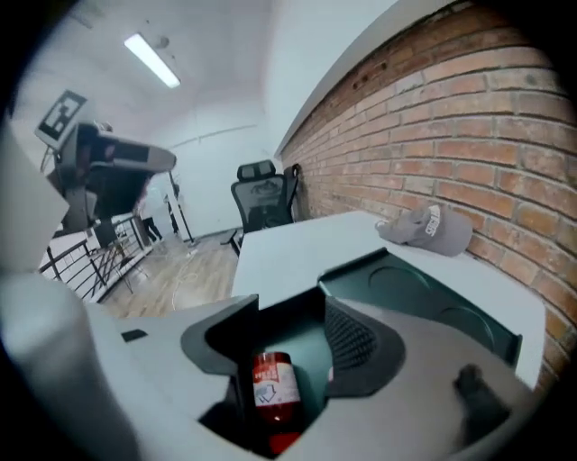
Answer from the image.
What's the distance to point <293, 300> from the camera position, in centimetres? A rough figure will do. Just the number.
18
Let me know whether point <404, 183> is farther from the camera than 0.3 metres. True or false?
True.
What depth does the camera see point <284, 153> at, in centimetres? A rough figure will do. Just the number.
222
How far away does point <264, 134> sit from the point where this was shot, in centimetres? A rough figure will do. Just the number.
246
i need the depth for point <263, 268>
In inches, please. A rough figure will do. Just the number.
14
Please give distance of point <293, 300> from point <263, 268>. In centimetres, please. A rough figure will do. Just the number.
19
